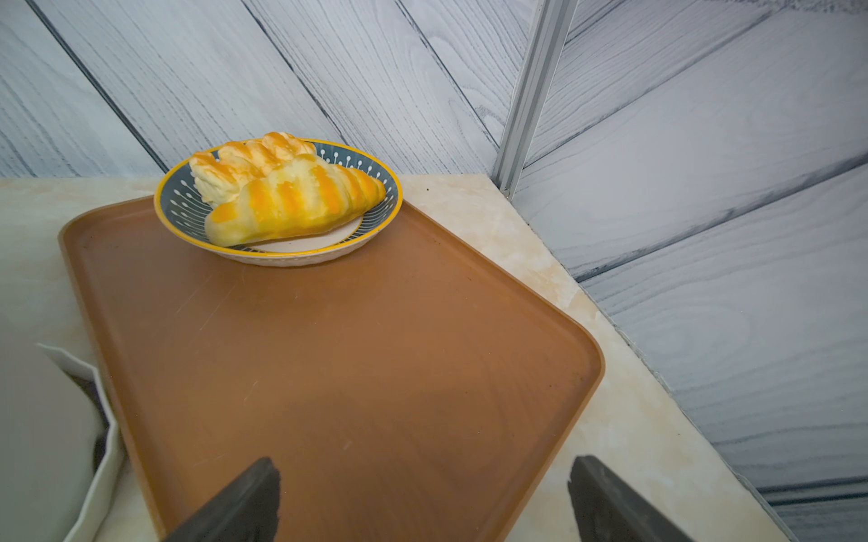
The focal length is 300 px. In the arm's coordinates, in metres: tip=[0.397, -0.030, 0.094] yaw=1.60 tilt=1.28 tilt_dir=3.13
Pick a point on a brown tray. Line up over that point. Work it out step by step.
Brown tray: pixel (387, 367)
Where the gripper would land: (408, 524)
Gap right in the image ≈ -0.019 m
Gap up in the image ≈ 0.081 m
Image right, in the arm's axes = (cos(yaw), sin(yaw)) = (cos(1.60), sin(1.60)) = (-0.029, 1.000)
Image up, in the arm's axes = (-sin(yaw), cos(yaw)) = (-1.000, -0.029)
Move = gap right × image right + gap up × image up = -0.019 × (-0.029, 1.000) + 0.081 × (-1.000, -0.029) = (-0.080, -0.021) m
New position = tip + move = (0.397, -0.030) + (-0.080, -0.021) = (0.317, -0.051) m
Distance to move = √((-0.080)² + (-0.021)²) = 0.083 m
Lined up before the move (within 0.02 m)? 0.083 ≥ 0.02, so no
